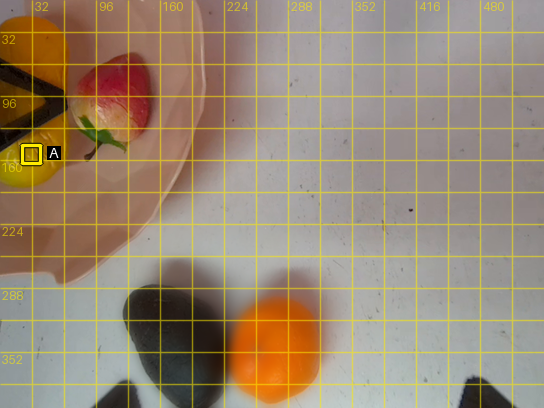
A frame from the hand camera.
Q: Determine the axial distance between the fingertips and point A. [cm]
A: The forward distance from the fingertips along the tool axis to point A is 18.6 centimetres.
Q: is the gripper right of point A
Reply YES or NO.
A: YES
